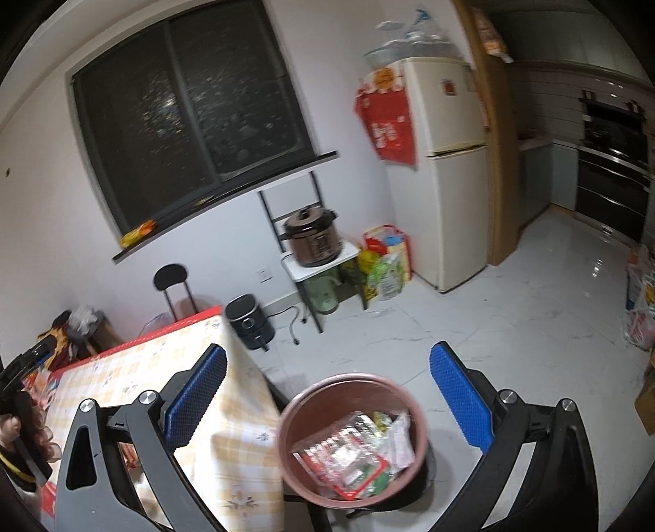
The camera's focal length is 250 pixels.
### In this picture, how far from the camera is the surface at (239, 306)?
The surface at (239, 306) sits about 1.518 meters away.

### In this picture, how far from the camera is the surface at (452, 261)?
The surface at (452, 261) sits about 1.360 meters away.

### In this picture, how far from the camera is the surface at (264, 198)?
The surface at (264, 198) sits about 1.433 meters away.

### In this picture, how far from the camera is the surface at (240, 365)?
The surface at (240, 365) sits about 0.563 meters away.

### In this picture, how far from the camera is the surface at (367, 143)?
The surface at (367, 143) sits about 1.500 meters away.

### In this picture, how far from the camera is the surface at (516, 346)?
The surface at (516, 346) sits about 0.994 meters away.

